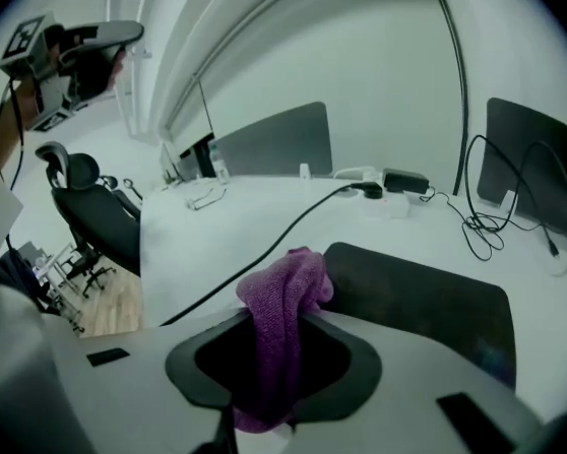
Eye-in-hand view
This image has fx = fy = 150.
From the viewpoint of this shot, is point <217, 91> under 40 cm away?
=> no
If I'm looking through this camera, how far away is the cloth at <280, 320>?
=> I'd estimate 8.6 cm.
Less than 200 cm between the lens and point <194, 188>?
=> yes
